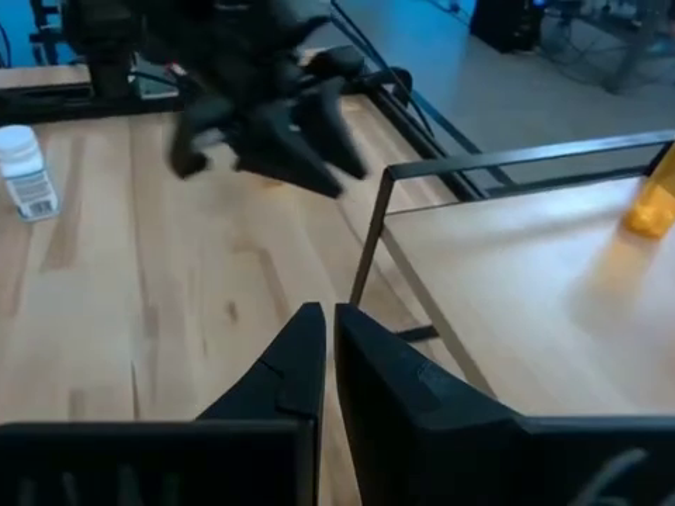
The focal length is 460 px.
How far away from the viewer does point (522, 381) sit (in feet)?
0.630

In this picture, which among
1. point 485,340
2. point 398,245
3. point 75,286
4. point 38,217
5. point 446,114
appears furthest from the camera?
point 446,114

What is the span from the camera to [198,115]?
261 millimetres

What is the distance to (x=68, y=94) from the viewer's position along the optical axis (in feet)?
1.951

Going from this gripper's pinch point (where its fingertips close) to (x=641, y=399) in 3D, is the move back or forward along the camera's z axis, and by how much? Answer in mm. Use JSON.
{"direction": "forward", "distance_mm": 84}

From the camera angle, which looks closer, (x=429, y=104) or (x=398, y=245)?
(x=398, y=245)

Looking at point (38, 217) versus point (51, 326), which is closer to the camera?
point (51, 326)

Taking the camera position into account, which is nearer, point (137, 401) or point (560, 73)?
point (137, 401)

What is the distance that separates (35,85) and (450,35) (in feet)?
11.145

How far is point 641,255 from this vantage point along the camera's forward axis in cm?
25.9

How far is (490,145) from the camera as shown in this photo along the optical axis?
2324 millimetres

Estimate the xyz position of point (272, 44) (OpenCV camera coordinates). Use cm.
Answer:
(-4.3, -13.7, 29.9)

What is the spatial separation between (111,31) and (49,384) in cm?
42.5

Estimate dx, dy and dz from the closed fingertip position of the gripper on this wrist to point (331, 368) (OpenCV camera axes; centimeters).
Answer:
(-0.6, 6.9, 23.7)

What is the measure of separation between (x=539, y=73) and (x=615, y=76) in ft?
1.422

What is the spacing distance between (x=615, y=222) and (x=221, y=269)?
30.0cm

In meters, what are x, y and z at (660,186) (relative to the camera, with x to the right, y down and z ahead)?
(0.172, -0.036, 0.261)

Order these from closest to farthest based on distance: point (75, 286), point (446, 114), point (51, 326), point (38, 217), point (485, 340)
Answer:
1. point (485, 340)
2. point (51, 326)
3. point (75, 286)
4. point (38, 217)
5. point (446, 114)

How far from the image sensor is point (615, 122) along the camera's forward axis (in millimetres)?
2636

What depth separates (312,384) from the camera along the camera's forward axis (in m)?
0.068

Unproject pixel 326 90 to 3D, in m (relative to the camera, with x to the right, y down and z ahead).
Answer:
(-0.009, -0.119, 0.338)

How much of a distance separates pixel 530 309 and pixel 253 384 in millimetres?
184

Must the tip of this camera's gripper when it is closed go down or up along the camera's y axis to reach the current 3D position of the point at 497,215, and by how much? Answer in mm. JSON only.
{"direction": "up", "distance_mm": 40}

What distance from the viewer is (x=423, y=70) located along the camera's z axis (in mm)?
2921

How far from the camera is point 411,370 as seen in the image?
7.4 cm

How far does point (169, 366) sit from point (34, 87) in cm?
49.9

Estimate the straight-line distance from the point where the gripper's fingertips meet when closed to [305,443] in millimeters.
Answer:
74
